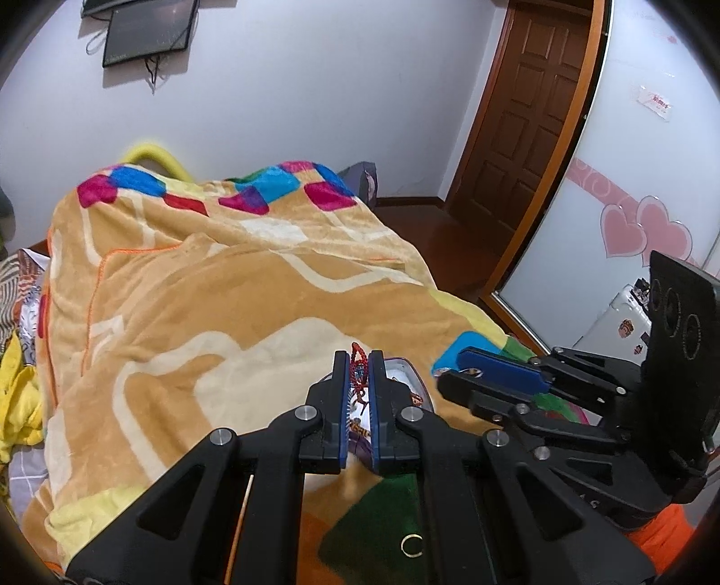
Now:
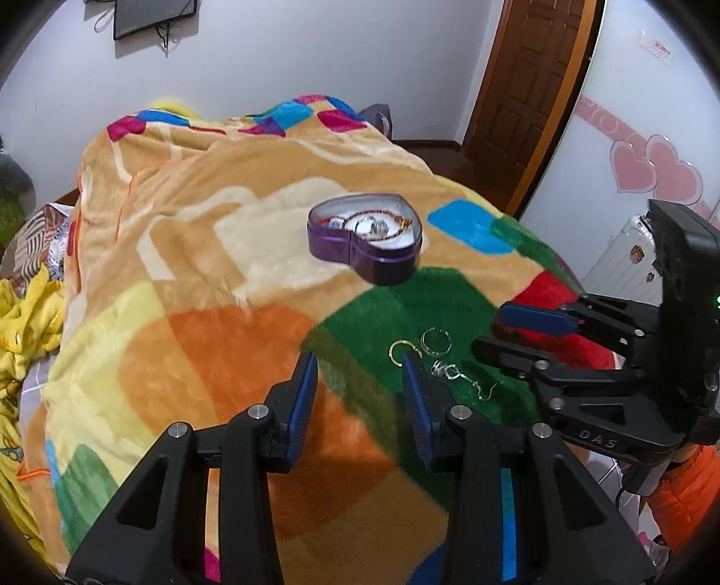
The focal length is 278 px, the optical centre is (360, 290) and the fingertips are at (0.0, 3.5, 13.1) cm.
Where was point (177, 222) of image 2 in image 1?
[153, 379]
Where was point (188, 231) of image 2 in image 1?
[167, 398]
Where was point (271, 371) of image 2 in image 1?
out of view
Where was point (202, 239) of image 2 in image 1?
[185, 413]
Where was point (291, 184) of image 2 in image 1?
[280, 329]
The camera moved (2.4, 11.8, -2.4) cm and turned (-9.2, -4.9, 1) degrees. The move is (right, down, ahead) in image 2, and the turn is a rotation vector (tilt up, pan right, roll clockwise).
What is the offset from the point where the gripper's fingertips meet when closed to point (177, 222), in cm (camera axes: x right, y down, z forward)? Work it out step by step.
In image 1: (153, 379)
Lens distortion: too large to triangulate
Depth ~ 23.1 cm
Right of the camera ~ -18.5 cm
Down from the camera ~ -6.9 cm
From the fingertips = (right, down, depth) - fingertips = (-18.5, -6.9, 23.1) - (0.0, 3.5, 13.1) = (-18.5, -10.4, 10.0) cm
Would the fingertips close on that exact spot? no
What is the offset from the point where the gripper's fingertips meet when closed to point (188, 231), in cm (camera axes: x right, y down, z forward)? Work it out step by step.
In image 1: (167, 398)
Lens distortion: too large to triangulate
Depth ~ 22.6 cm
Right of the camera ~ -16.5 cm
Down from the camera ~ -5.6 cm
From the fingertips = (right, down, depth) - fingertips = (-16.5, -5.6, 22.6) - (0.0, 3.5, 13.1) = (-16.5, -9.1, 9.5) cm
Would the fingertips close on that exact spot? no
